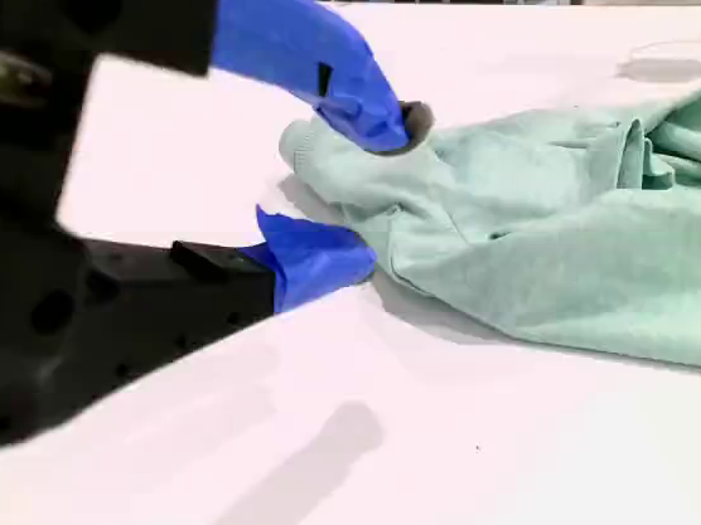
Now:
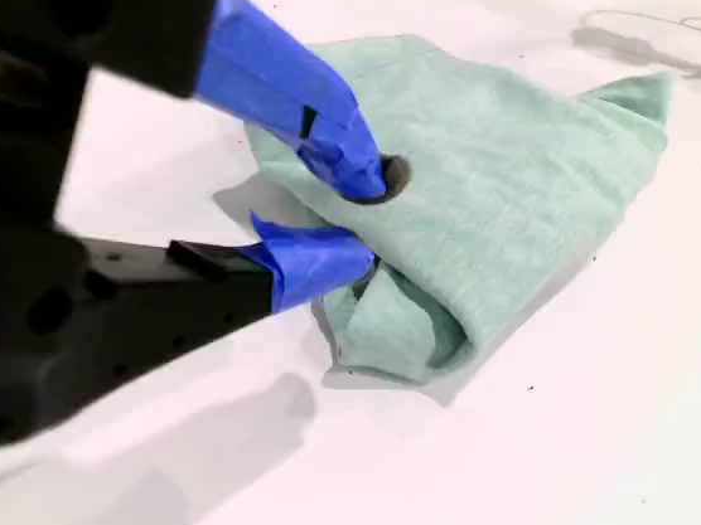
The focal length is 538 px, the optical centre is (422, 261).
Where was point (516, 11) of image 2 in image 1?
[557, 65]
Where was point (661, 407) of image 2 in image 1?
out of view
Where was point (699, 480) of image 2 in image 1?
out of view
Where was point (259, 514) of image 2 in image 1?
out of view
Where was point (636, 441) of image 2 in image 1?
out of view
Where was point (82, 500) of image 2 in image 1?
out of view
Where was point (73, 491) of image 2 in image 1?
out of view
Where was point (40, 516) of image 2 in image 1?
out of view
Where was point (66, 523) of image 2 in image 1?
out of view
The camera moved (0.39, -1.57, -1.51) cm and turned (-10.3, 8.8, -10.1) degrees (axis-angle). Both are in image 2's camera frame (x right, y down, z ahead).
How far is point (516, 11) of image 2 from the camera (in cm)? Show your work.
Same point in image 1: (557, 65)
Lens distortion: too large to triangulate
Estimated depth ≈ 38.9 cm
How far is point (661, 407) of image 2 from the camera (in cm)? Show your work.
Same point in image 1: out of view, so can't triangulate
Estimated depth ≈ 15.4 cm
